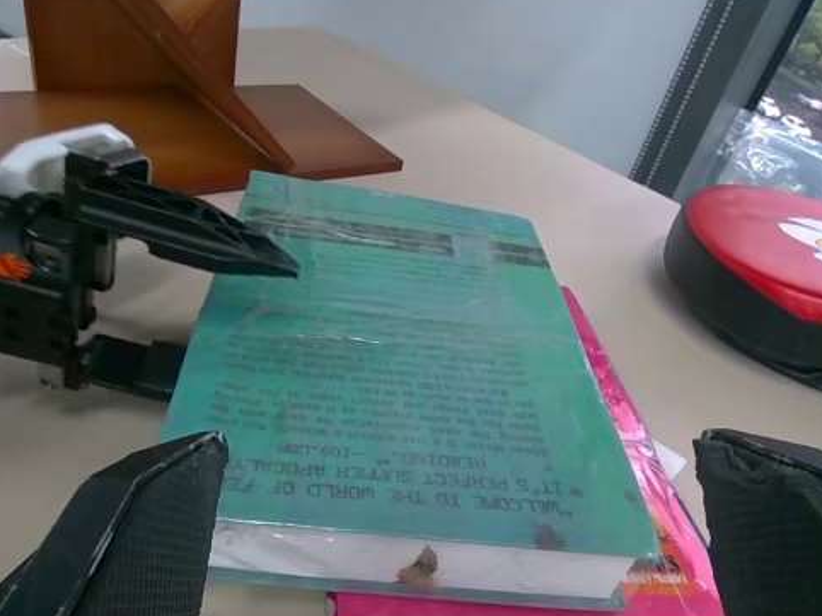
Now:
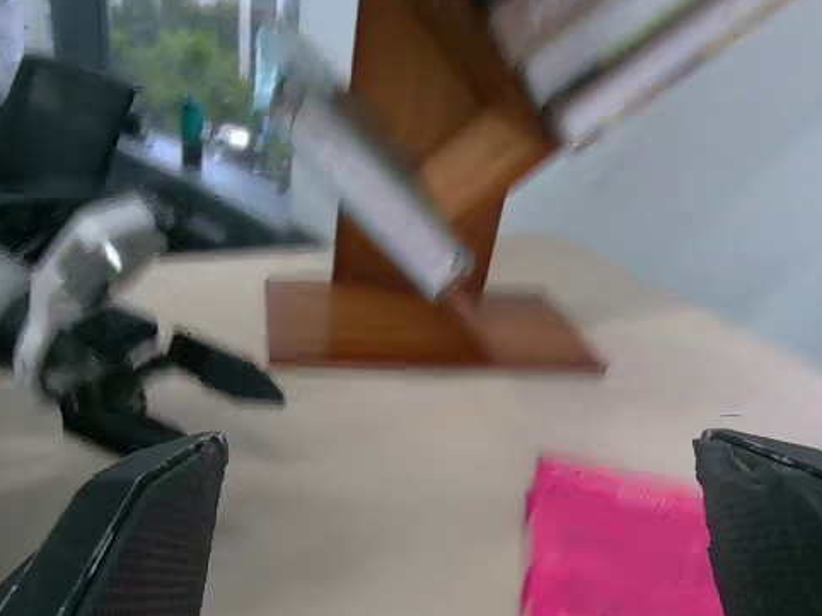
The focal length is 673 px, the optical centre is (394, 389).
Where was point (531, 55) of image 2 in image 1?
out of view
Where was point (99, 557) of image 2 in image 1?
on the gripper
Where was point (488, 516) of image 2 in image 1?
hidden
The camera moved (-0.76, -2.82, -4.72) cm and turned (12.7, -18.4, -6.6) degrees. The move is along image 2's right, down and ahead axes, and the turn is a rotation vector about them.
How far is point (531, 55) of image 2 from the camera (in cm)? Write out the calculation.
In image 1: out of view, so can't triangulate
Depth by eye ≈ 42.3 cm
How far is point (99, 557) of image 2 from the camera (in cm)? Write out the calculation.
In image 1: it moves with the camera, so can't triangulate
Depth by eye ≈ 6.7 cm
